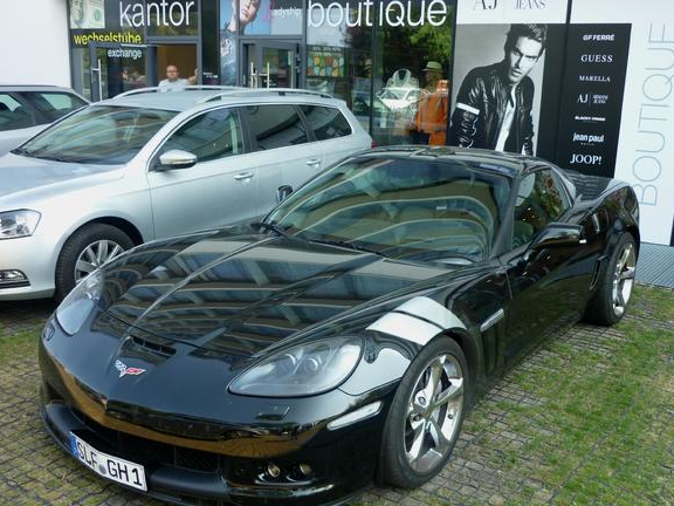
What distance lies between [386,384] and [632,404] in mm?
2079

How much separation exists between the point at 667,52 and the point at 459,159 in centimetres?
511

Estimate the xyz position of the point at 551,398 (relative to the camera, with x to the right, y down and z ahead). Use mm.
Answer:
(1302, 883, 4398)

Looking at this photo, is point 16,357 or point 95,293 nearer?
point 95,293

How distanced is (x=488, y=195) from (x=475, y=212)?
0.17 metres

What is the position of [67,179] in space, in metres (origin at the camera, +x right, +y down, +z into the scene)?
(-2.08, -0.57, 5.68)

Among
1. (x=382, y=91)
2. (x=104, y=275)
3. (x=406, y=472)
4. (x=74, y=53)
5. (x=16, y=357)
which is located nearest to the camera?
(x=406, y=472)

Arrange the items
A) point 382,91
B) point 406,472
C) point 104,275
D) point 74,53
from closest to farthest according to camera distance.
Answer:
1. point 406,472
2. point 104,275
3. point 382,91
4. point 74,53

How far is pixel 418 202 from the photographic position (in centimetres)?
436

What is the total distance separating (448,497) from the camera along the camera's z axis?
3319 millimetres

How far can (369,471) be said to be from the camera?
3.03 m

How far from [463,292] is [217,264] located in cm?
130

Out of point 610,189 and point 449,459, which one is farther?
point 610,189

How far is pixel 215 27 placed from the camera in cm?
1250

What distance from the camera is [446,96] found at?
1029 cm

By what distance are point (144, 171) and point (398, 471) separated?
3766 millimetres

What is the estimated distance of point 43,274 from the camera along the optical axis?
5.34 metres

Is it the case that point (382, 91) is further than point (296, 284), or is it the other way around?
point (382, 91)

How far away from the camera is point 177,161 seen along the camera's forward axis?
19.3 ft

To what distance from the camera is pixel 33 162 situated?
20.5 ft

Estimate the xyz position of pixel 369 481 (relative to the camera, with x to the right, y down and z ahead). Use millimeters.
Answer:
(135, 959, 3057)

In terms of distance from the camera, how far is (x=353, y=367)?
118 inches

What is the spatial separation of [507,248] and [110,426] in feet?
7.68
